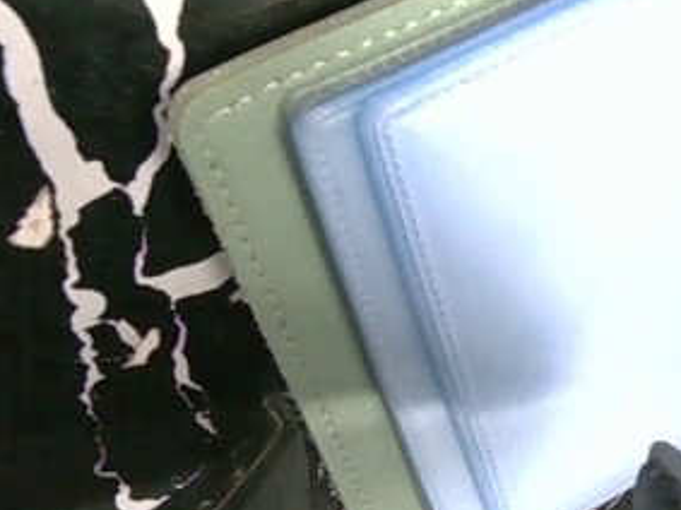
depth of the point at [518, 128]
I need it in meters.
0.132 meters

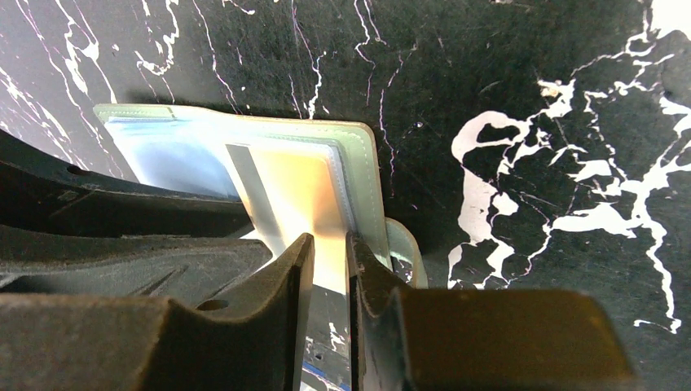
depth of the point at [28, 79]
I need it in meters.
0.227 meters

